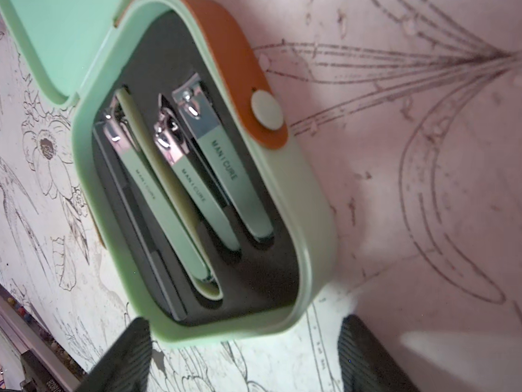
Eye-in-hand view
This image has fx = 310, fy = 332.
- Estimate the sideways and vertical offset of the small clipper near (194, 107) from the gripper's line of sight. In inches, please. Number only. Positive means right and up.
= [-0.7, +2.2]
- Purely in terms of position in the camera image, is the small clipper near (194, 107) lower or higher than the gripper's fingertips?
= higher
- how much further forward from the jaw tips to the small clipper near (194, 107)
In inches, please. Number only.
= 1.4
